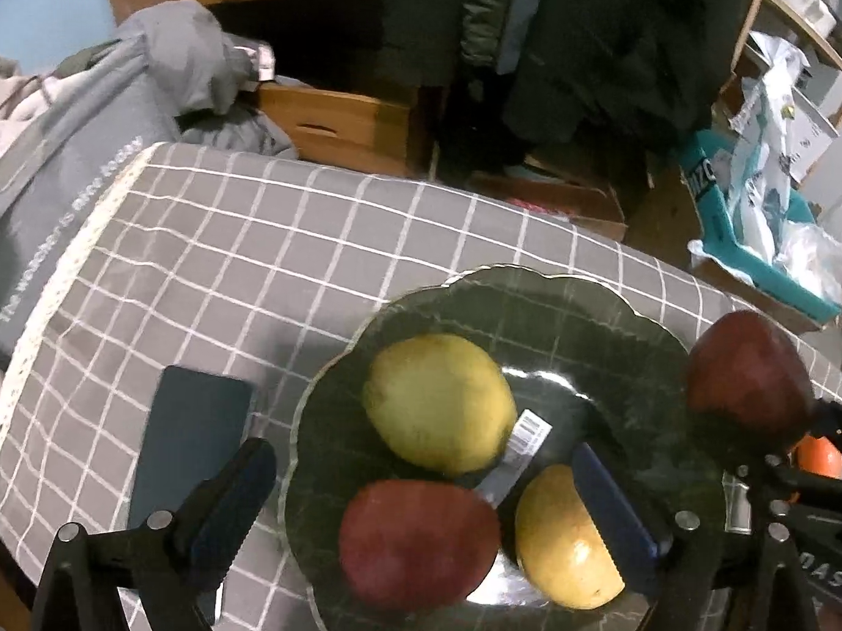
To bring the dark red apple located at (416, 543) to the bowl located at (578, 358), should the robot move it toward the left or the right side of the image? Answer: Right.
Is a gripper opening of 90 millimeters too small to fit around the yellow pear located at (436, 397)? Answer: No.
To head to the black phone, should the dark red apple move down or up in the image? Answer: Up.
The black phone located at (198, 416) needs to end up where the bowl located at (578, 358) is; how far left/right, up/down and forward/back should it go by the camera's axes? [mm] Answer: 240 millimeters to the right / 35 millimeters up / 29 millimeters forward.
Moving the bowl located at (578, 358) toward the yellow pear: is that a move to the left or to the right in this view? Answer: Left.
